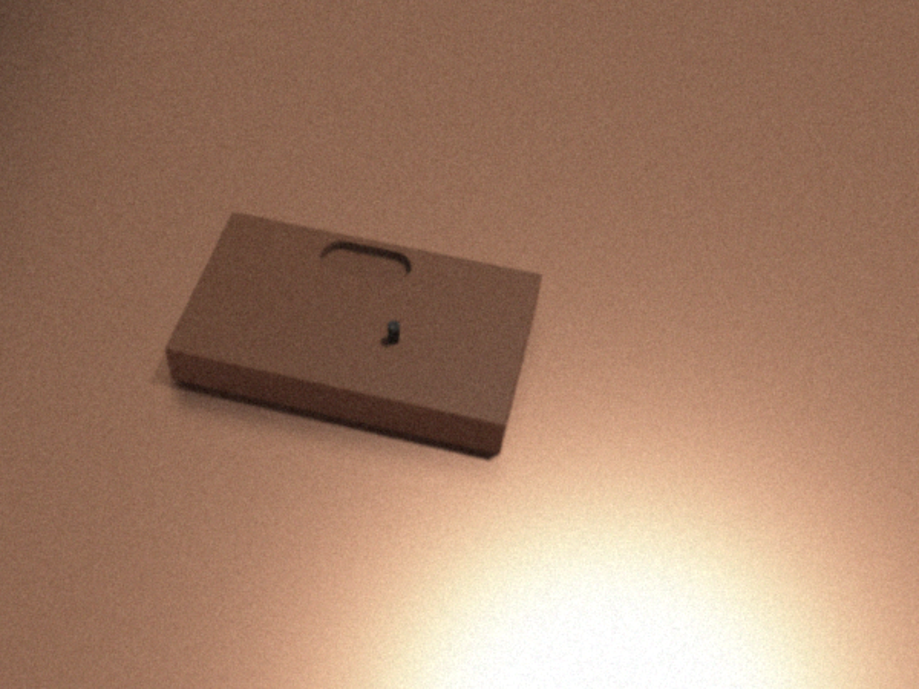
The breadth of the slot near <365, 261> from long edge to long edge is 2.4 cm.
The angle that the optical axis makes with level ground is 52 deg.
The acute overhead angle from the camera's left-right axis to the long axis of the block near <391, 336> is 13 deg.
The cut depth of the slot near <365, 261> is 0.7 cm.
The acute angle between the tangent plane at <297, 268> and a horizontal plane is 0 deg.
